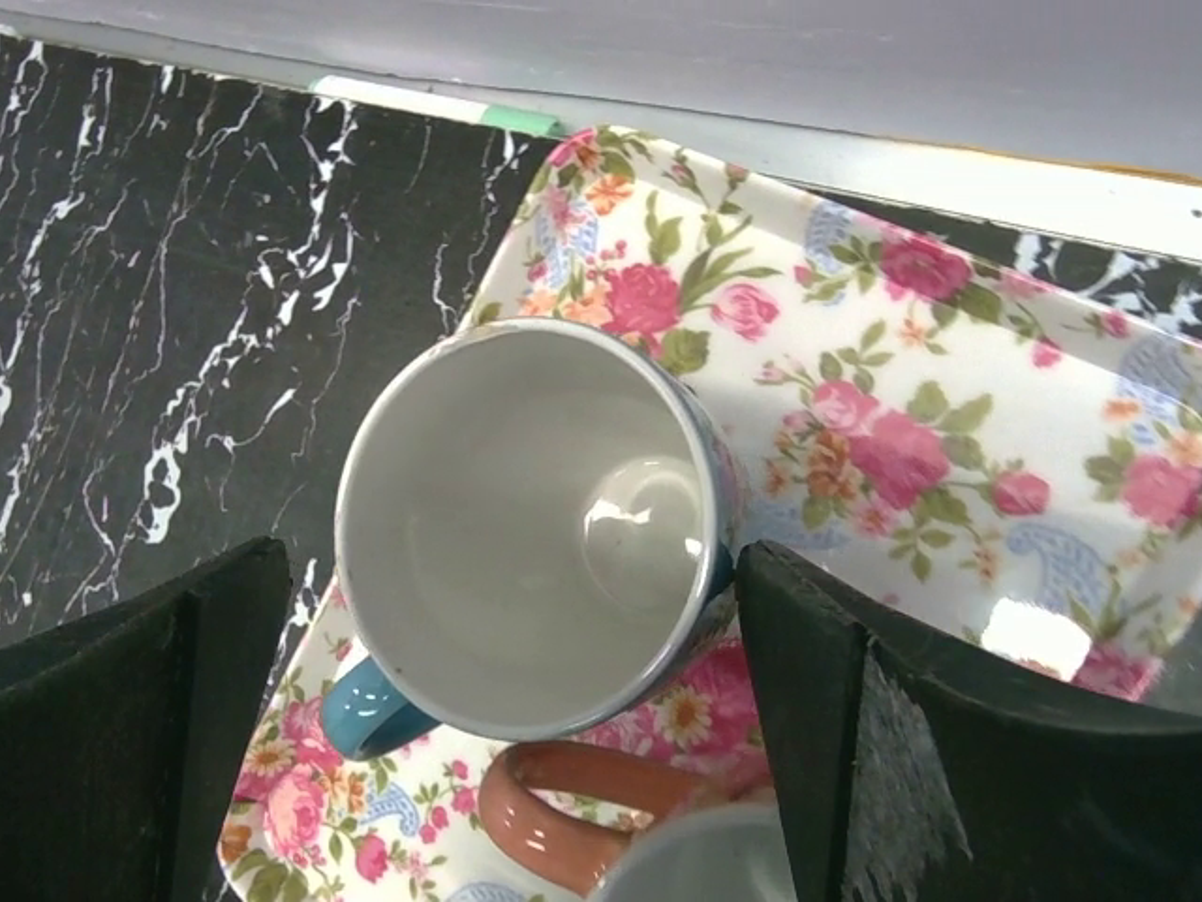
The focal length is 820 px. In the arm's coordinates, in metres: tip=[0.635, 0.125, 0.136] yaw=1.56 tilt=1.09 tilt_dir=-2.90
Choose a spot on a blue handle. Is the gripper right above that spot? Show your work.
Blue handle: at (374, 722)
Spot straight below the gripper: (623, 564)
Gap right in the image ≈ -0.046 m
Gap up in the image ≈ -0.035 m
Image right, in the arm's axes = (cos(yaw), sin(yaw)) = (cos(1.56), sin(1.56)) = (0.011, 1.000)
Image up, in the arm's axes = (-sin(yaw), cos(yaw)) = (-1.000, 0.011)
Move = gap right × image right + gap up × image up = -0.046 × (0.011, 1.000) + (-0.035) × (-1.000, 0.011) = (0.034, -0.046) m
Target = tip + move = (0.635, 0.125) + (0.034, -0.046) = (0.669, 0.079) m
Length of the move = √(0.034² + (-0.046)²) = 0.057 m
Lined up (within 0.02 m)? 0.057 ≥ 0.02, so no
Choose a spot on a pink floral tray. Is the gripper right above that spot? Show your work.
Pink floral tray: at (1009, 451)
Spot straight below the gripper: (623, 564)
Gap right in the image ≈ 0.092 m
Gap up in the image ≈ 0.028 m
Image right, in the arm's axes = (cos(yaw), sin(yaw)) = (cos(1.56), sin(1.56)) = (0.011, 1.000)
Image up, in the arm's axes = (-sin(yaw), cos(yaw)) = (-1.000, 0.011)
Move = gap right × image right + gap up × image up = 0.092 × (0.011, 1.000) + 0.028 × (-1.000, 0.011) = (-0.027, 0.092) m
Target = tip + move = (0.635, 0.125) + (-0.027, 0.092) = (0.608, 0.217) m
Length of the move = √((-0.027)² + 0.092²) = 0.096 m
Lined up (within 0.02 m)? 0.096 ≥ 0.02, so no
